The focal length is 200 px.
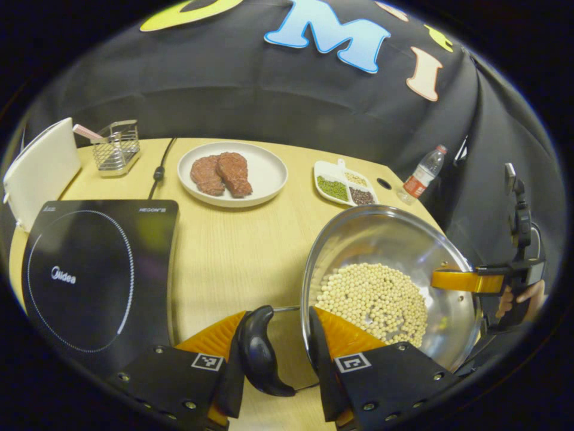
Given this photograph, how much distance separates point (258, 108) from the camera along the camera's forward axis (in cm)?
44.8

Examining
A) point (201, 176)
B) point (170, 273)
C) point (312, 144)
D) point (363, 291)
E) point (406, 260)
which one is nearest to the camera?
point (170, 273)

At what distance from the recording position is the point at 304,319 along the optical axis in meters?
0.103

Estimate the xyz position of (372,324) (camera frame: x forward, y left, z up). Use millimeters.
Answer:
(169, -99, -139)

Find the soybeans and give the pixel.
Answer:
(372, 296)

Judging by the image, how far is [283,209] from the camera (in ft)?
1.124

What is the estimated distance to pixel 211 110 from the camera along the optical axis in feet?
1.358

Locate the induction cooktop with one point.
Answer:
(79, 275)

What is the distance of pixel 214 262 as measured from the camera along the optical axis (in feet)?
0.767

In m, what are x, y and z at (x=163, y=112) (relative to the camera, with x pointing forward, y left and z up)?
(0.367, 0.332, 0.321)

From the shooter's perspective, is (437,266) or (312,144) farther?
(312,144)

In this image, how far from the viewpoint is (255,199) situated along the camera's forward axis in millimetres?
293

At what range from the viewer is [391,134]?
59.8 centimetres

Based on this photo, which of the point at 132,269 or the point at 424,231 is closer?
the point at 132,269

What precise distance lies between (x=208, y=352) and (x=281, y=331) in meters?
0.145

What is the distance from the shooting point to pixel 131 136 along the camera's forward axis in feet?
0.926

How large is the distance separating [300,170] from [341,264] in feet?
1.009

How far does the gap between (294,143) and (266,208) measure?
0.345 meters

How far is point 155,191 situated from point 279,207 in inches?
9.27
